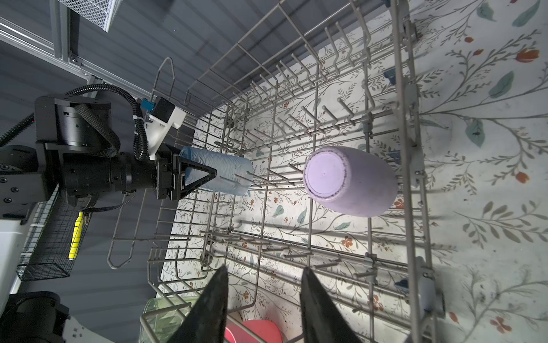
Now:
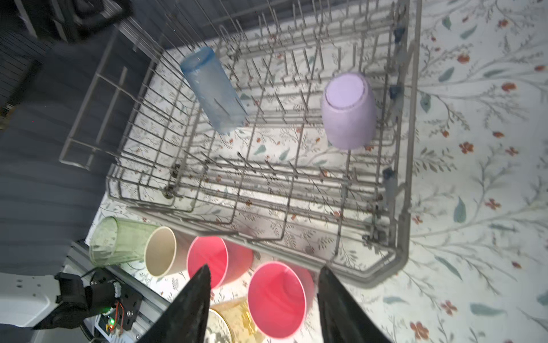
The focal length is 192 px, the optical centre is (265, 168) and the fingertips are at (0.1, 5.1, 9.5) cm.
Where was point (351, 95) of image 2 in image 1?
[332, 180]
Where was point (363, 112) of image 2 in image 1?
[353, 197]
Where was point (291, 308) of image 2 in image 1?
out of view
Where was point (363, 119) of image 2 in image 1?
[357, 201]
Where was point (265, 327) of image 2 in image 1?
out of view
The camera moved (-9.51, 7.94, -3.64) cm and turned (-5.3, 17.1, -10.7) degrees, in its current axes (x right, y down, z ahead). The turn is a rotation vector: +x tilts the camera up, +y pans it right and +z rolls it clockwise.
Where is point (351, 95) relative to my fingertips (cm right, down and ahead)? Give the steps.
In image 1: (332, 180)
Lens distortion: small
Without the rotation = (332, 180) rotated by (5.3, -17.1, 10.7) degrees = (271, 168)
Disparity in x = 271 - 351 = -80 px
Pixels from centre = 271 - 265 = 6 px
Depth = (focal length × move right - pixels from centre × move ahead) / disparity = (192 × (-9.51) - 6 × (-3.64)) / (-80) = (-1825.92 - (-21.84)) / (-80) = -1804.08 / (-80) = 22.6 cm
Right of the camera ≈ 10.2 cm
Down from the camera ≈ -8.0 cm
From the fingertips = (right, down, depth) - fingertips = (10.2, -8.0, 22.6) - (0.1, 5.1, 9.5) = (10.1, -13.1, 13.1) cm
Is that point where the fingertips would close? no
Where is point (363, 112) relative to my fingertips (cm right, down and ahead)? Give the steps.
In image 1: (353, 197)
Lens distortion: small
Without the rotation = (353, 197) rotated by (5.3, -17.1, 10.7) degrees = (285, 187)
Disparity in x = 285 - 363 = -78 px
Pixels from centre = 285 - 265 = 20 px
Depth = (focal length × move right - pixels from centre × move ahead) / disparity = (192 × (-9.51) - 20 × (-3.64)) / (-78) = (-1825.92 - (-72.8)) / (-78) = -1753.12 / (-78) = 22.5 cm
Right of the camera ≈ 11.5 cm
Down from the camera ≈ -6.1 cm
From the fingertips = (right, down, depth) - fingertips = (11.5, -6.1, 22.5) - (0.1, 5.1, 9.5) = (11.4, -11.2, 13.0) cm
Is that point where the fingertips would close? no
